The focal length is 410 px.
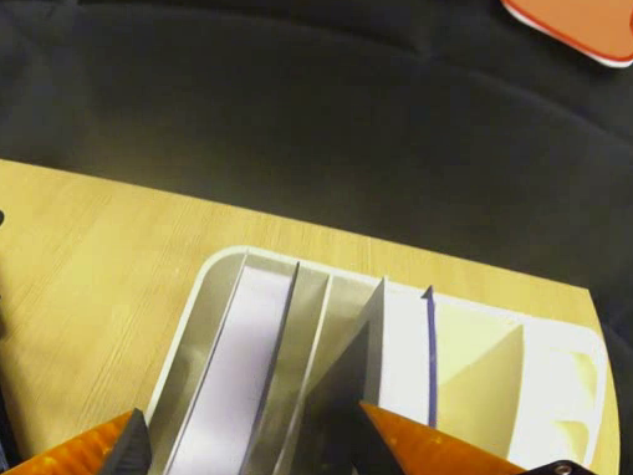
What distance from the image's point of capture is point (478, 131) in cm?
36.4

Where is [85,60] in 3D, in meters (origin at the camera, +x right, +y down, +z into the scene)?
(-0.239, -0.224, 0.341)

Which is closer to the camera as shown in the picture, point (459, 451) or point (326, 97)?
point (459, 451)

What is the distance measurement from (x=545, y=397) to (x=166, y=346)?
355 mm

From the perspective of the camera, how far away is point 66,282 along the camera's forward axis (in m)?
0.397

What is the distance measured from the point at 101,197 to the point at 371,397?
49.4 cm

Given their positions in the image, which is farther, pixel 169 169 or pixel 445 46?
pixel 169 169

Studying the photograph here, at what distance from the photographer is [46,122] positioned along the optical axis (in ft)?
1.429

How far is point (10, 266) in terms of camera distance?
389mm

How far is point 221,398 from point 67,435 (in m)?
0.262

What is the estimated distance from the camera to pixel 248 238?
514 millimetres

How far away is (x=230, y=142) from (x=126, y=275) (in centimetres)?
21.5

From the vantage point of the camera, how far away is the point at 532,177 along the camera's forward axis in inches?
15.75

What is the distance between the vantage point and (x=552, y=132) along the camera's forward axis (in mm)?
340

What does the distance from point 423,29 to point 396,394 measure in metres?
0.297

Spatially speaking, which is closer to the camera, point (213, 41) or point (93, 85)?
point (213, 41)

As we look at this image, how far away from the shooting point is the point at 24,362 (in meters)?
0.313

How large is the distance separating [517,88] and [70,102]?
1.625ft

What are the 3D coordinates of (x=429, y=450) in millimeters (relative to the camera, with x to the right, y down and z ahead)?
(40, 76, 108)

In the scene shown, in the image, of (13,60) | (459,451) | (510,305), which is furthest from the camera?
(510,305)

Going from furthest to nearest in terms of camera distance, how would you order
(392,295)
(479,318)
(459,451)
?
1. (479,318)
2. (392,295)
3. (459,451)

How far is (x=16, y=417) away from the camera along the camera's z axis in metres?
0.269

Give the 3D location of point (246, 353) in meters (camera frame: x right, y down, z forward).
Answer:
(-0.029, 0.058, 0.167)
